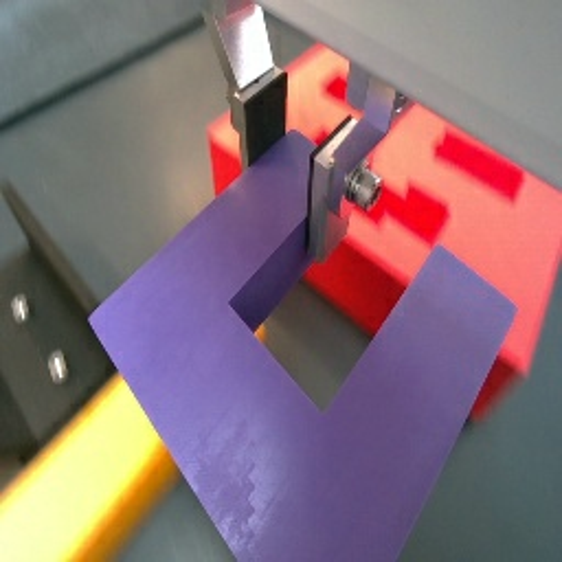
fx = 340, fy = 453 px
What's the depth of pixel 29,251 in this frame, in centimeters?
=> 26.1 cm.
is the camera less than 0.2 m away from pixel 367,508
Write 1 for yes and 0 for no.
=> 1
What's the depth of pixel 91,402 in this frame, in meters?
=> 0.211 m.
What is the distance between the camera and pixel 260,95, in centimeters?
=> 13.8 cm.
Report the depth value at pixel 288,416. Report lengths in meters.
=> 0.104 m.
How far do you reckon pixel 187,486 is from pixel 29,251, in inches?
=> 7.4 in.
